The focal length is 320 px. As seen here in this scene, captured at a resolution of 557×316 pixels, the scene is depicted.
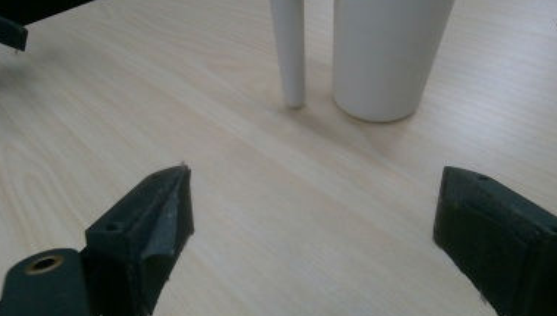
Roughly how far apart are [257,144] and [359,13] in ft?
0.36

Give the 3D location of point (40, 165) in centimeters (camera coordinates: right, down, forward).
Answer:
(-18.0, 0.6, 24.3)

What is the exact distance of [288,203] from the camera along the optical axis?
7.96 inches

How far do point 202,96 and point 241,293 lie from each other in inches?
7.08

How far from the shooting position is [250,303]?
163mm

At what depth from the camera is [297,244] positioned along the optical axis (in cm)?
18.3

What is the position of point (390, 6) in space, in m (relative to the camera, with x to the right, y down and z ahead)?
(0.061, -0.083, 0.174)

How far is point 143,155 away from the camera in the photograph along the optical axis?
24.2 cm

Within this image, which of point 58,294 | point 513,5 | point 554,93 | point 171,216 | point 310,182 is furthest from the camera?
point 513,5

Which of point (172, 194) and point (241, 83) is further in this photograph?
point (241, 83)

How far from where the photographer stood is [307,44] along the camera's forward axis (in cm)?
33.2

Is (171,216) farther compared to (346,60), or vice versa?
(346,60)

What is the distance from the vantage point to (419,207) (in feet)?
0.63

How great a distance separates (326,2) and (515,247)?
39.5 centimetres

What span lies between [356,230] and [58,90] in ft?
1.01

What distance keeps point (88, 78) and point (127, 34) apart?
0.09 m

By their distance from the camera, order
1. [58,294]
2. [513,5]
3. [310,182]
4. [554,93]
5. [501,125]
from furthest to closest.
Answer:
1. [513,5]
2. [554,93]
3. [501,125]
4. [310,182]
5. [58,294]

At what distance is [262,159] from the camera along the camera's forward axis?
0.751ft

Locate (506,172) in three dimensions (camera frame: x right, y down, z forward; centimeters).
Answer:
(14.8, 1.0, 20.4)

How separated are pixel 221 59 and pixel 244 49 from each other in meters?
0.03

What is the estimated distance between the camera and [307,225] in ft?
0.62

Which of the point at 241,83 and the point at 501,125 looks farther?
the point at 241,83

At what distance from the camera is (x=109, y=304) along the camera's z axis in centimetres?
6.8
